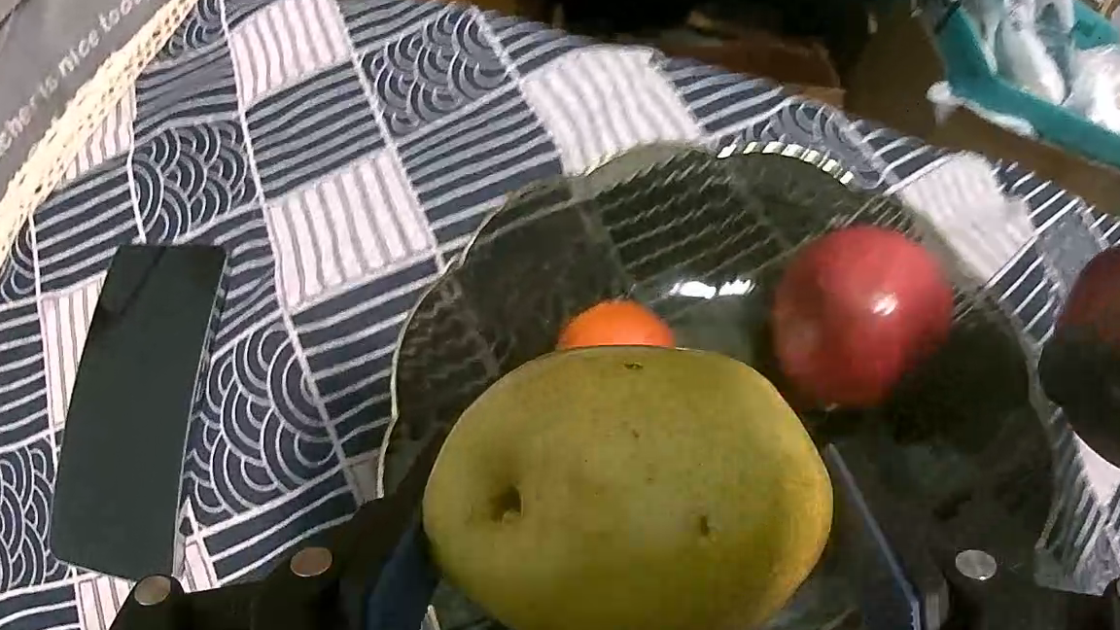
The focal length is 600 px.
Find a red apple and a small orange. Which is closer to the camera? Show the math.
Red apple: at (863, 302), depth: about 19.1 cm
Small orange: at (614, 320), depth: about 21.2 cm
Comparison: 19.1 < 21.2
Closer to the camera: red apple
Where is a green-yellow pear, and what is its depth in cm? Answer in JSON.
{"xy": [625, 505], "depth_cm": 7.3}
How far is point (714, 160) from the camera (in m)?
0.263
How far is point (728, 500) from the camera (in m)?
0.075
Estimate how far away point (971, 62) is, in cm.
45.6
